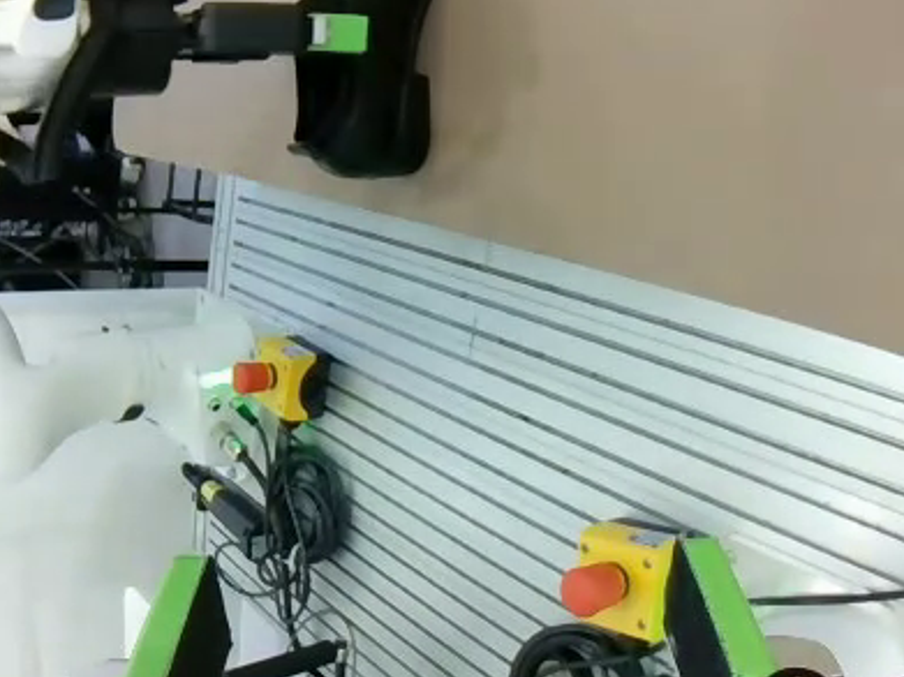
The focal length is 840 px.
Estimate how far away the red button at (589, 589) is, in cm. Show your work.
Actual span: about 4.8 cm
Endpoints: (561, 597), (624, 581)
Span in the image = sqrt((624 - 561)^2 + (597 - 581)^2) = 65 px
Depth = focal length * actual span / span in the image = 840 * 4.8 / 65 = 62.0 cm
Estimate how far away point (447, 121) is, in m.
0.61
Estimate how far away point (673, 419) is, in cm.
63.8
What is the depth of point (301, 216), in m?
0.99
